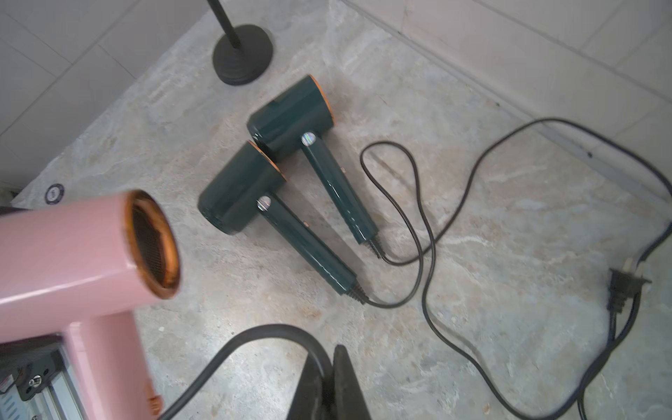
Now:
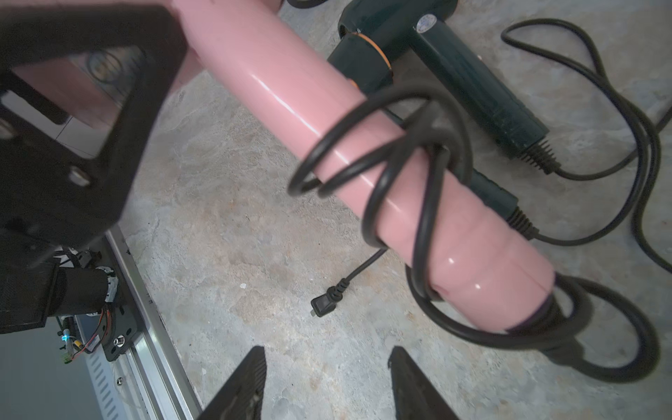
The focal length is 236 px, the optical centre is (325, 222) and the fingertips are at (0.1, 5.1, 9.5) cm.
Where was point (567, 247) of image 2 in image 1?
[387, 309]
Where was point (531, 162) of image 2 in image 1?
[370, 249]
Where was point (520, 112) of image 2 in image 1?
[363, 215]
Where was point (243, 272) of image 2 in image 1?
[162, 317]
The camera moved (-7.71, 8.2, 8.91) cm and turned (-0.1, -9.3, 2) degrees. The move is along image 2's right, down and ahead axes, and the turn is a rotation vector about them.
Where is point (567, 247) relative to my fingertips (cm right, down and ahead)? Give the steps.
Match in image 1: (387, 309)
Lens distortion: small
Without the rotation = (387, 309) rotated by (0.1, 9.3, -2) degrees = (433, 311)
Disparity in x = 433 - 567 = -134 px
Pixels from centre = 433 - 325 = 108 px
Depth = (focal length * move right - pixels from centre * move ahead) / disparity = (236 * (-7.71) - 108 * 8.91) / (-134) = (-1819.56 - 962.28) / (-134) = -2781.84 / (-134) = 20.8 cm
Right of the camera: about 21.4 cm
Down from the camera: about 2.0 cm
Offset = (right, down, depth) - fingertips = (21.4, 2.0, 20.8) - (0.1, 5.1, 9.5) = (21.3, -3.1, 11.3) cm
Between the fingers? no
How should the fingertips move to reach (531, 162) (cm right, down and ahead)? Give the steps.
Match in image 1: (370, 249)
Lens distortion: small
Without the rotation = (370, 249) rotated by (0.1, 9.3, -2) degrees = (412, 247)
Disparity in x = 412 - 531 = -119 px
Pixels from centre = 412 - 325 = 87 px
Depth = (focal length * move right - pixels from centre * move ahead) / disparity = (236 * (-7.71) - 87 * 8.91) / (-119) = (-1819.56 - 775.17) / (-119) = -2594.73 / (-119) = 21.8 cm
Right of the camera: about 19.1 cm
Down from the camera: about -5.2 cm
Offset = (right, down, depth) - fingertips = (19.1, -5.2, 21.8) - (0.1, 5.1, 9.5) = (19.0, -10.3, 12.3) cm
Between the fingers? no
